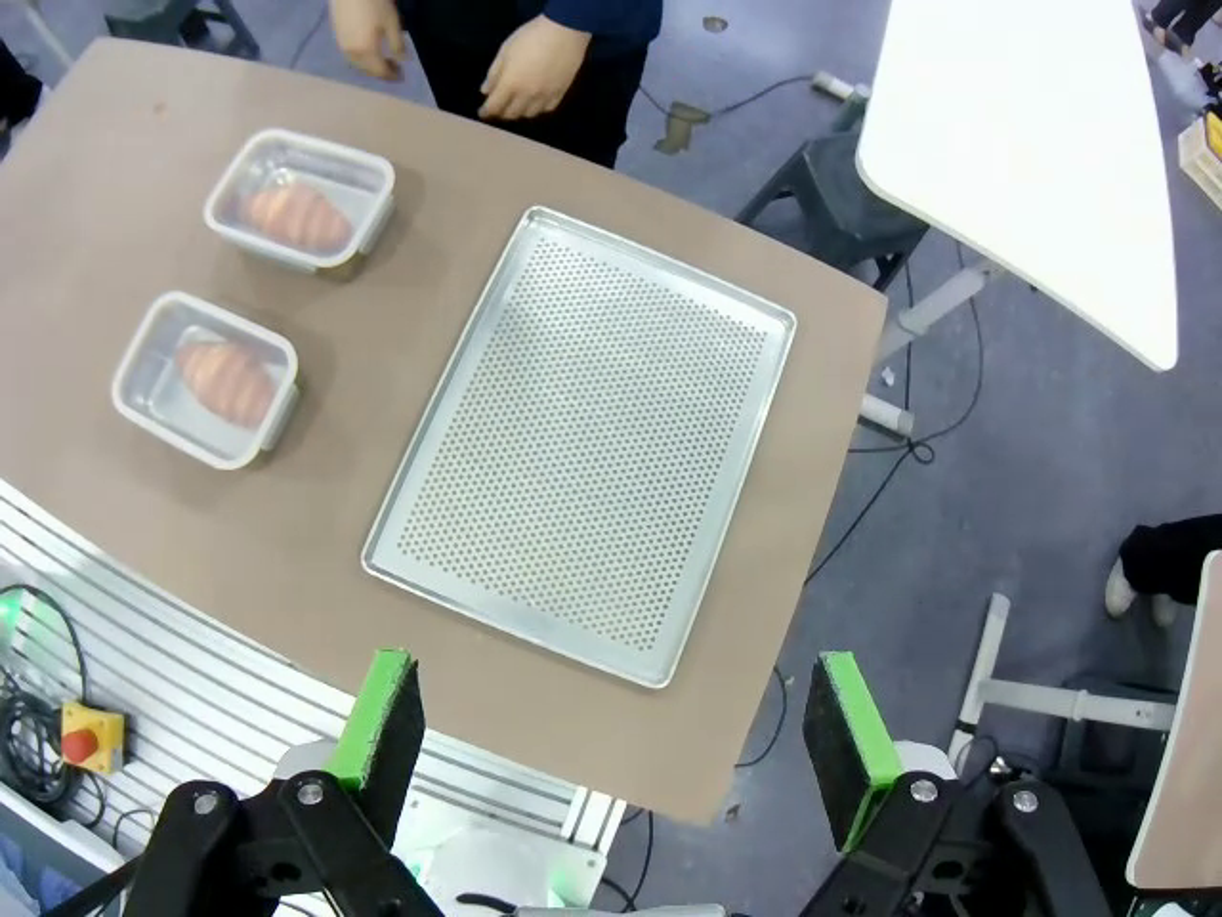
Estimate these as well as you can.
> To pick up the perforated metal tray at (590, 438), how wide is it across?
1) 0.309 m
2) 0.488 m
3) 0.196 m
1)
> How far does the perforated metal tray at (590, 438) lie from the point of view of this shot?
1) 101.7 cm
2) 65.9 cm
2)
